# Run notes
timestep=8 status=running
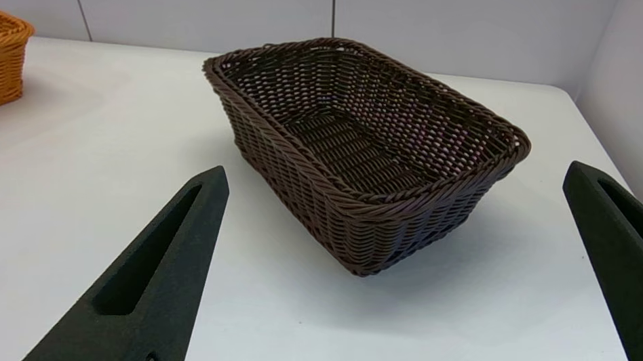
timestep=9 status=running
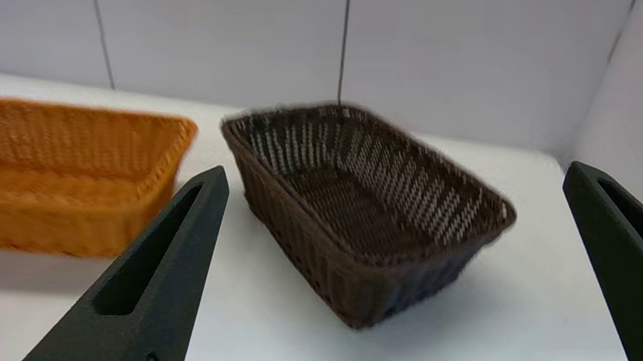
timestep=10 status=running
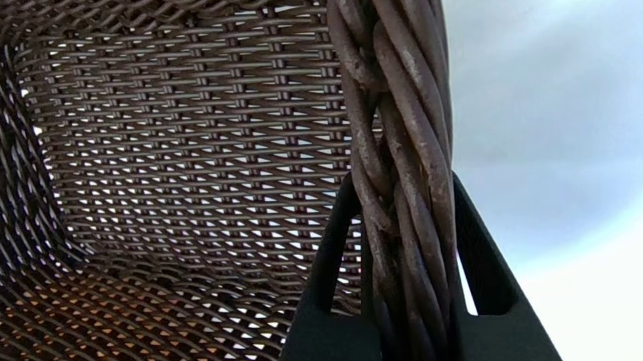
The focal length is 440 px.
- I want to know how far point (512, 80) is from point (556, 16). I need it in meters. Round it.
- It comes to 0.04m.
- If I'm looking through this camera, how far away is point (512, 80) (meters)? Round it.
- 0.28m from the camera.
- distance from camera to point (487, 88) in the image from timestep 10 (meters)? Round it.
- That's 0.28m.
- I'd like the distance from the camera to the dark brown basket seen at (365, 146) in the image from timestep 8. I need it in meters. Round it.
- Its depth is about 0.51m.
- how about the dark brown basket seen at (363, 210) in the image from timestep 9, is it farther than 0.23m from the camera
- yes
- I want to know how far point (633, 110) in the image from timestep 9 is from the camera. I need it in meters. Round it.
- The depth is 0.58m.
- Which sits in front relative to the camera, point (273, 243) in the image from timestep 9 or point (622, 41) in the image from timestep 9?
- Point (273, 243) in the image from timestep 9 is closest.
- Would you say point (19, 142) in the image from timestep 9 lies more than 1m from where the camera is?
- no
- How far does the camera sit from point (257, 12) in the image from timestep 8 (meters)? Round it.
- I'd estimate 0.69m.
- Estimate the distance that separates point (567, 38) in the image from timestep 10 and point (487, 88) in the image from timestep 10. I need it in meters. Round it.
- 0.05m or so.
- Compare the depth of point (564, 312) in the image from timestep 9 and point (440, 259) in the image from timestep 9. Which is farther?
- I'd go with point (564, 312) in the image from timestep 9.
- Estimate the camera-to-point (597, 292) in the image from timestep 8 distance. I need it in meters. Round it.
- Approximately 0.38m.
